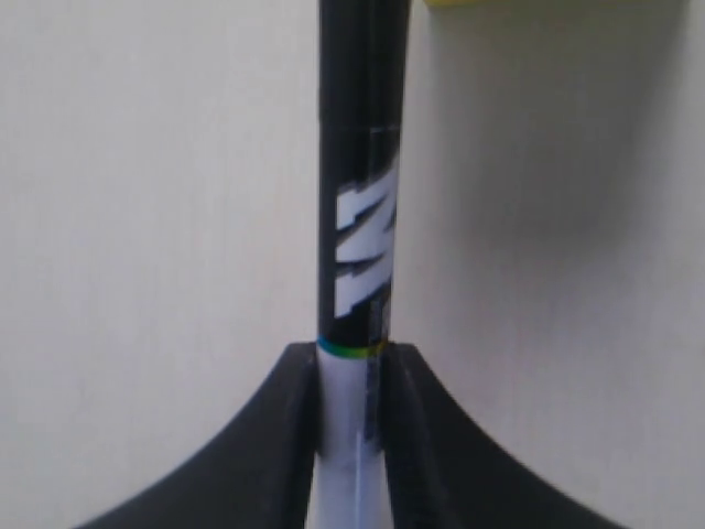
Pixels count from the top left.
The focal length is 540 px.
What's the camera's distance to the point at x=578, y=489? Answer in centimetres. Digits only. 14.0
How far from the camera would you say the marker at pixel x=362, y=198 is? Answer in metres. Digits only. 0.086
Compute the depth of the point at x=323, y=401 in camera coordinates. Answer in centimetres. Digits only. 10.2
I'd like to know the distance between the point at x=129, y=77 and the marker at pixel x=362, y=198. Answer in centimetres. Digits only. 11.8
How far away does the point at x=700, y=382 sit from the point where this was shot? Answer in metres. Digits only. 0.127
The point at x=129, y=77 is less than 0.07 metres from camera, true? No.
